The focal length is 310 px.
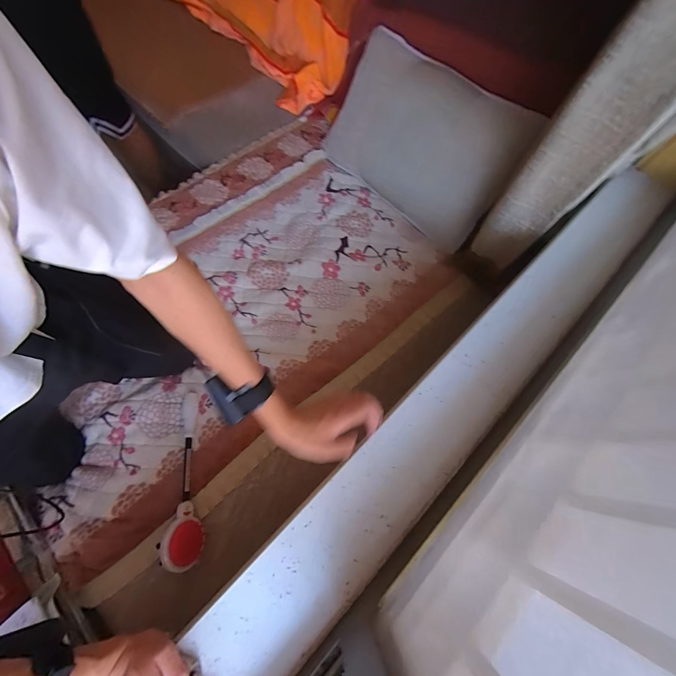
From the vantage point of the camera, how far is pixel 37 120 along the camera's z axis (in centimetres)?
18.7

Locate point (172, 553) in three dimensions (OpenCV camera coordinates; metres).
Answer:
(-0.325, 0.423, 0.600)

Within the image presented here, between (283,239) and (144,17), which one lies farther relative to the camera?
(144,17)

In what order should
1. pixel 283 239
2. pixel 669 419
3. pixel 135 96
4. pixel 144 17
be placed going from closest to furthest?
pixel 669 419 < pixel 283 239 < pixel 135 96 < pixel 144 17

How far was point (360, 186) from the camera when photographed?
3.375 ft

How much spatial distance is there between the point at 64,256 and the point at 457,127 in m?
0.904

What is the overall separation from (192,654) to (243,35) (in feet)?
5.788

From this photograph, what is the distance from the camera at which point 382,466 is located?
465 millimetres

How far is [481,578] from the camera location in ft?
1.448

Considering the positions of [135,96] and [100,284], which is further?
[135,96]

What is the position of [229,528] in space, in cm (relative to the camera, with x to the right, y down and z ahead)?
(-23.5, 41.3, 66.6)

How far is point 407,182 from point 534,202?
42.5cm

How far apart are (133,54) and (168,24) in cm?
30.3

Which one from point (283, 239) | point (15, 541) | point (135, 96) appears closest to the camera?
point (15, 541)

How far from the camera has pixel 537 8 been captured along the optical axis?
0.721m

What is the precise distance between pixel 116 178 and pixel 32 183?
0.056 meters

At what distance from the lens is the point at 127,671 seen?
1.125ft

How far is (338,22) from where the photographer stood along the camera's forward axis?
963mm

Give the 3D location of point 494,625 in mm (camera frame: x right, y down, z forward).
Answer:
(206, 379, 403)

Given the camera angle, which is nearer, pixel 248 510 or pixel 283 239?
pixel 248 510

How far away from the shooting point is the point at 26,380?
1.405 ft

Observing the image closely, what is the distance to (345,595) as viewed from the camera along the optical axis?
0.407m

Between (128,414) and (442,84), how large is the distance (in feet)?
3.739
